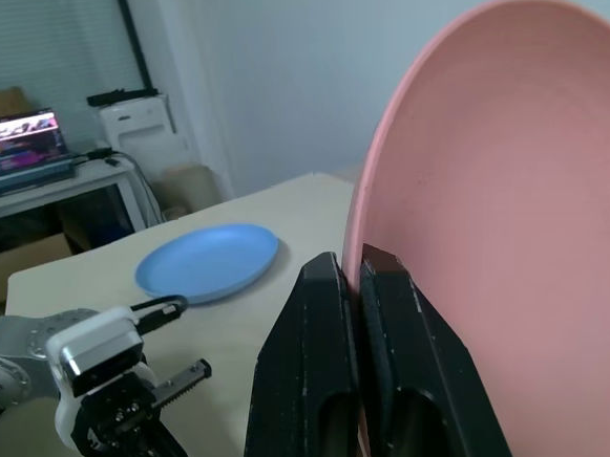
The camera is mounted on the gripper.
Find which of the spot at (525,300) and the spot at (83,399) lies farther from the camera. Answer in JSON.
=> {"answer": "spot at (83,399)"}
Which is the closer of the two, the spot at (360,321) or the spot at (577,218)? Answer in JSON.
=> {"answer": "spot at (360,321)"}
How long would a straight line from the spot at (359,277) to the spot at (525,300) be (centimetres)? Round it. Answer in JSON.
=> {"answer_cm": 9}
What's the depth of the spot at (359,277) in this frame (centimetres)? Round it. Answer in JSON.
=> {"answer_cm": 8}
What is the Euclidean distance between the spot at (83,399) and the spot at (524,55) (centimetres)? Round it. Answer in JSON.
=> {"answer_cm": 28}
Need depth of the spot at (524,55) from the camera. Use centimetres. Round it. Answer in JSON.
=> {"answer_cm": 13}
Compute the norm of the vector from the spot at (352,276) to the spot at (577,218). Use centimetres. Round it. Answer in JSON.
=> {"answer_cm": 12}
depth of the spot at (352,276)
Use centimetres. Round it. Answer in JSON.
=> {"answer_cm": 8}
